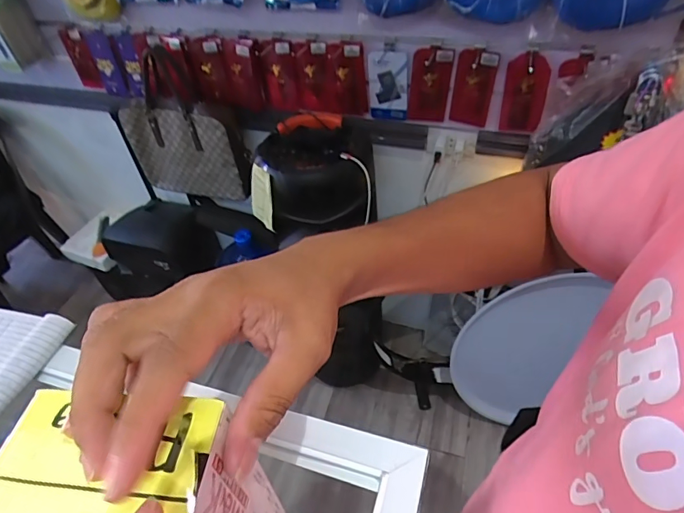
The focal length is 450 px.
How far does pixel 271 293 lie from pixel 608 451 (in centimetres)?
18.1

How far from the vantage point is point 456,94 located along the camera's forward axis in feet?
3.145

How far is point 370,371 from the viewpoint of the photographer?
59.82 inches

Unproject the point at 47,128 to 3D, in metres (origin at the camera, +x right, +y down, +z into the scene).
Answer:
(-0.923, -0.401, 1.402)

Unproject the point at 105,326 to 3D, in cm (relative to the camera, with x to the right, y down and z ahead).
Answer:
(-10.2, 3.0, 19.2)

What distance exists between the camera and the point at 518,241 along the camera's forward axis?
347mm

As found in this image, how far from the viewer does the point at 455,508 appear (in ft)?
4.156

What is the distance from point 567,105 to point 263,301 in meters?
0.866

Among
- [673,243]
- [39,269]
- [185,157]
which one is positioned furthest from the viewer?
[39,269]

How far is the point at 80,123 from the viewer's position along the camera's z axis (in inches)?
52.67

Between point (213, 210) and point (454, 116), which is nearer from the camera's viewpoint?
point (454, 116)

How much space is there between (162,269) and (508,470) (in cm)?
128.0

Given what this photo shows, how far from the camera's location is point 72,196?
166.5 centimetres

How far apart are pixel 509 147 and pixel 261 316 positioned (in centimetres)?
96.8

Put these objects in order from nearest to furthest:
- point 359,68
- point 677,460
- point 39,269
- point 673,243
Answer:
point 677,460, point 673,243, point 359,68, point 39,269

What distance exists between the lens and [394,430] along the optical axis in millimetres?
1436

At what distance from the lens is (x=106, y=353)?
18.7 cm

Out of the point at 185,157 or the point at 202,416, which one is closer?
the point at 202,416

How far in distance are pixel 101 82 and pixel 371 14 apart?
0.756 m

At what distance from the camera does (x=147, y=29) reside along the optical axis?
3.336ft

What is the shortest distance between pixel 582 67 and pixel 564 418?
878 millimetres

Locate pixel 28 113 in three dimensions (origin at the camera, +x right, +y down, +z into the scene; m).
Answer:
(-0.963, -0.438, 1.371)
